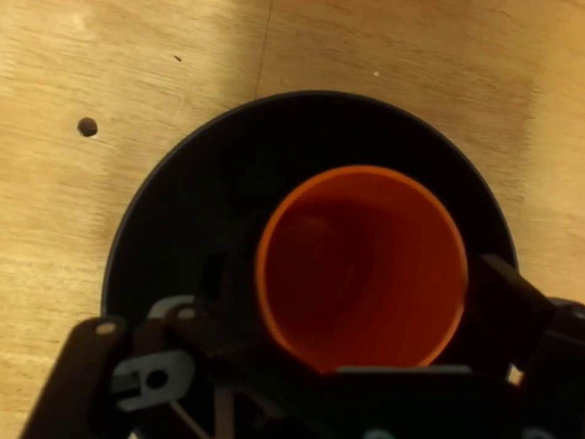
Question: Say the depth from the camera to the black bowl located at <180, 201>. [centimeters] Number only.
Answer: 18.5

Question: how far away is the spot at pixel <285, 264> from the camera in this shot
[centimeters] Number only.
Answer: 23.0

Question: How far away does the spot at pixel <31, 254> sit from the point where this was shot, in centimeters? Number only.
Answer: 21.2

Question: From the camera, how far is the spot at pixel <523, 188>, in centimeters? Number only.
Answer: 27.7

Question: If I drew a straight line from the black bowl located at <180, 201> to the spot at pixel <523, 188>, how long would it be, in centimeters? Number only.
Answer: 20.7

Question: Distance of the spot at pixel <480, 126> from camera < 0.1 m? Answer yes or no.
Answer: No

